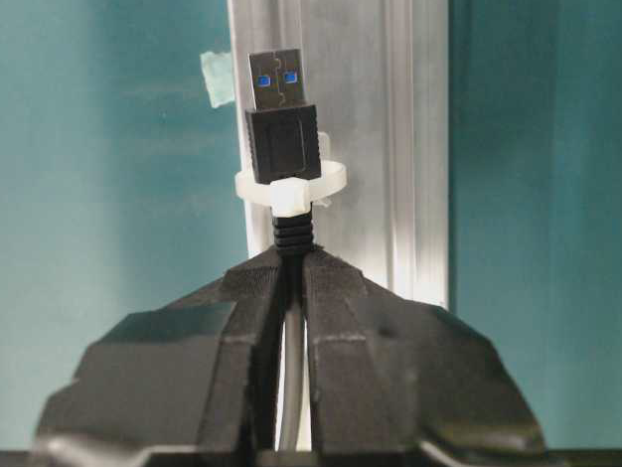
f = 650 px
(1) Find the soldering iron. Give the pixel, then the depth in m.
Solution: Not in this picture.
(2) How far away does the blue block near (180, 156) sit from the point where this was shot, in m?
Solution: Blue block not visible.
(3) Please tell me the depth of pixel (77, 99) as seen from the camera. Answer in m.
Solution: 0.200 metres.
